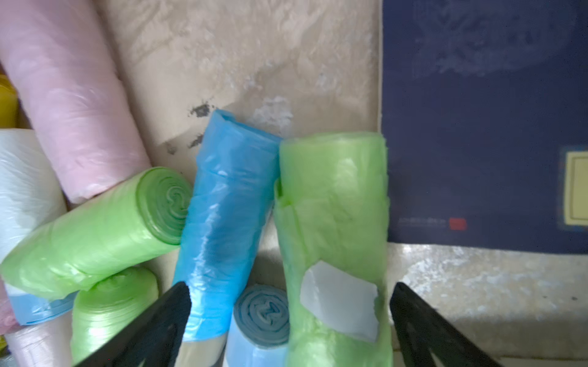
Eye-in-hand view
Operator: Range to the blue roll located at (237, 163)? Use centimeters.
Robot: 10.9 centimeters
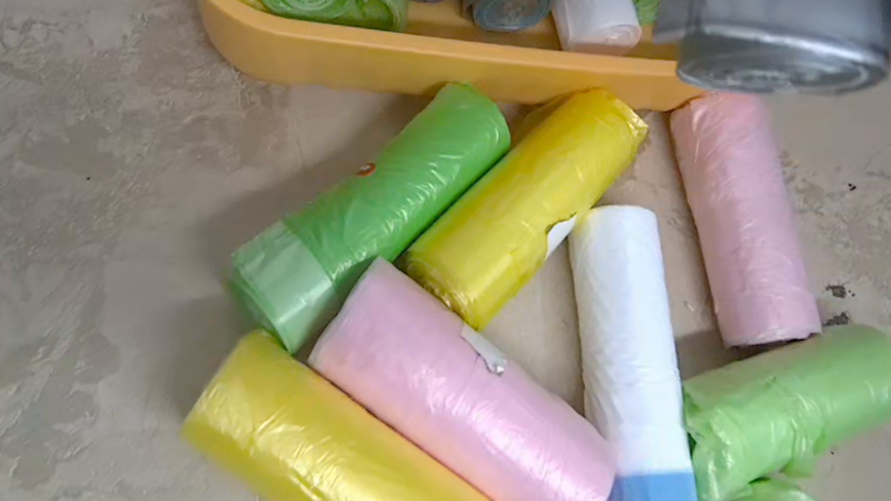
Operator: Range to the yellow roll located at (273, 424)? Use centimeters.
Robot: 25.4 centimeters
